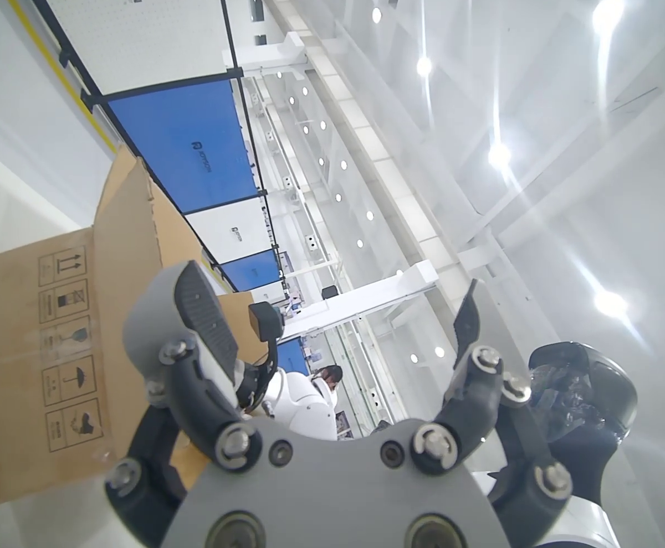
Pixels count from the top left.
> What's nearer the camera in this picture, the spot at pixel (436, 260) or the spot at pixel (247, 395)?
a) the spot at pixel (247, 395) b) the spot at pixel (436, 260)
a) the spot at pixel (247, 395)
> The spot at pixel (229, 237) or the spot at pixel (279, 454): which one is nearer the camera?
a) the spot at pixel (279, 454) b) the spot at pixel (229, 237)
a) the spot at pixel (279, 454)
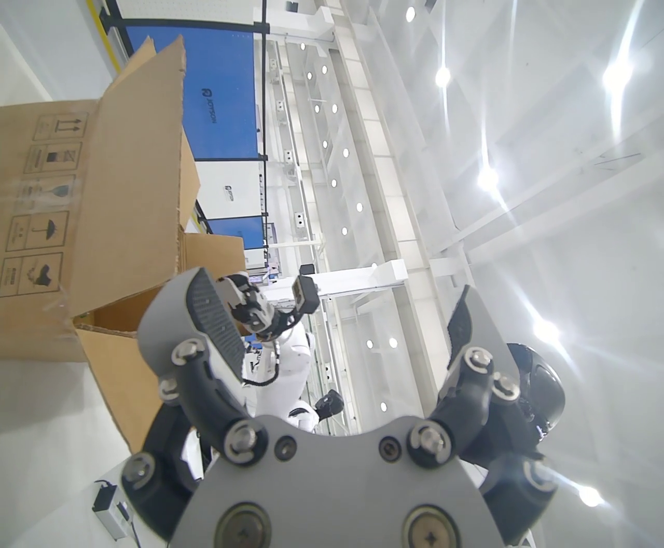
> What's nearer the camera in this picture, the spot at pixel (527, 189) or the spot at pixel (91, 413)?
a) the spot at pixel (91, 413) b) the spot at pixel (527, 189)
a) the spot at pixel (91, 413)
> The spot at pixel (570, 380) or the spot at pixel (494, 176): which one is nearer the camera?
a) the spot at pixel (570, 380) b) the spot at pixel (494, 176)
a) the spot at pixel (570, 380)
